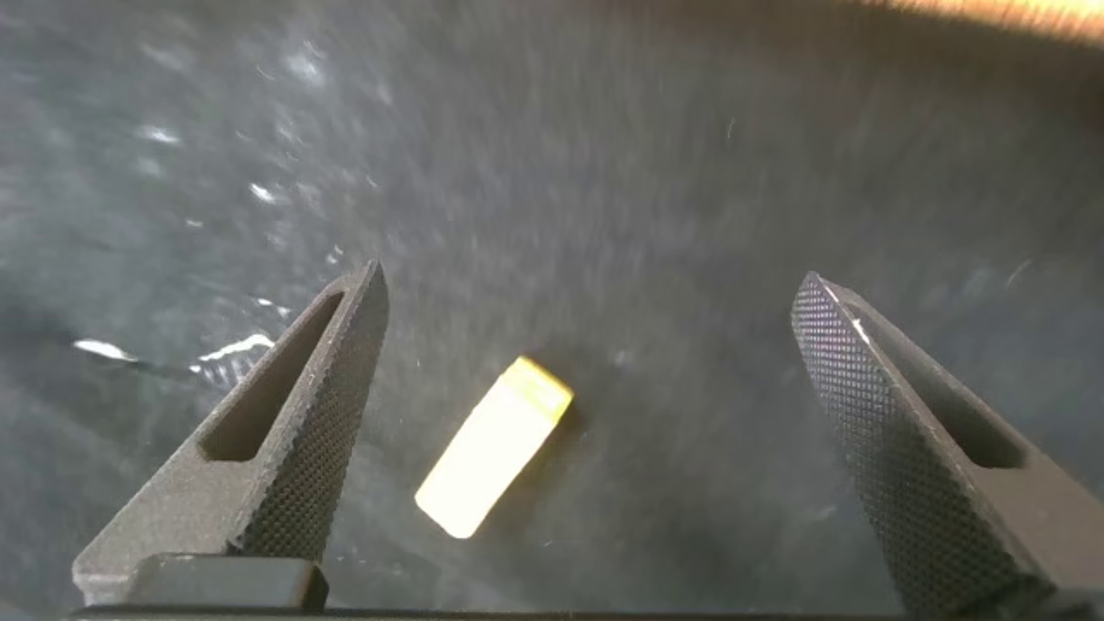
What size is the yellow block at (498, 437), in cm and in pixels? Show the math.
True size ≈ 7.3 cm
Edges: (435, 520), (547, 374)
Size in the image = √((547 − 435)² + (520 − 374)²) = 184 px
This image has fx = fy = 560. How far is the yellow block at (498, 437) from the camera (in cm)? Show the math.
Distance = focal length × true size ÷ size in the image = 560 × 7.3 ÷ 184 = 22.2 cm
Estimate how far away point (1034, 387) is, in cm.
18.5
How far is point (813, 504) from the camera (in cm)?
21.3
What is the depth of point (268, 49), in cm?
23.3
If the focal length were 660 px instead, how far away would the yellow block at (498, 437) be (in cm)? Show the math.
Distance = focal length × true size ÷ size in the image = 660 × 7.3 ÷ 184 = 26.2 cm
